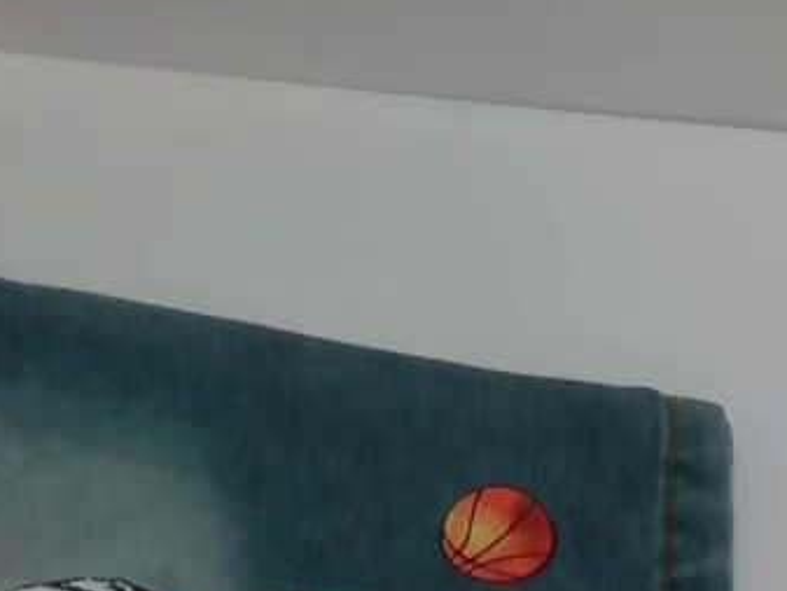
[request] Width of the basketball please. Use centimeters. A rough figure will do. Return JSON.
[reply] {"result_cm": 3}
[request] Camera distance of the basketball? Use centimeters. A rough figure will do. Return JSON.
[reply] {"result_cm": 35}
